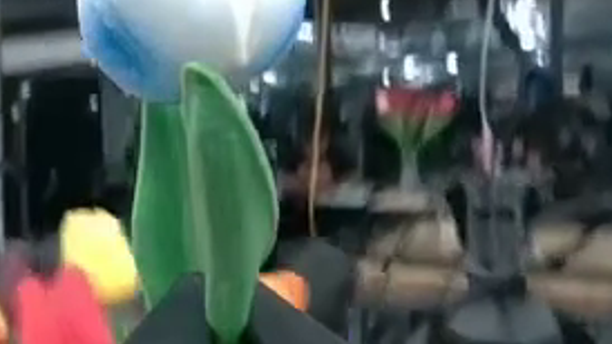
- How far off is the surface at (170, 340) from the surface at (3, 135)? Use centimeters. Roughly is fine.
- roughly 514 cm
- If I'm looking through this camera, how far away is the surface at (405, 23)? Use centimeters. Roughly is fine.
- roughly 433 cm
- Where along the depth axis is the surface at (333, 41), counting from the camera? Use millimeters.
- roughly 4473 mm
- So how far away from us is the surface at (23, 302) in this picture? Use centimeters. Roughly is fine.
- roughly 25 cm
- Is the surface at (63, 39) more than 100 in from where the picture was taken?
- yes
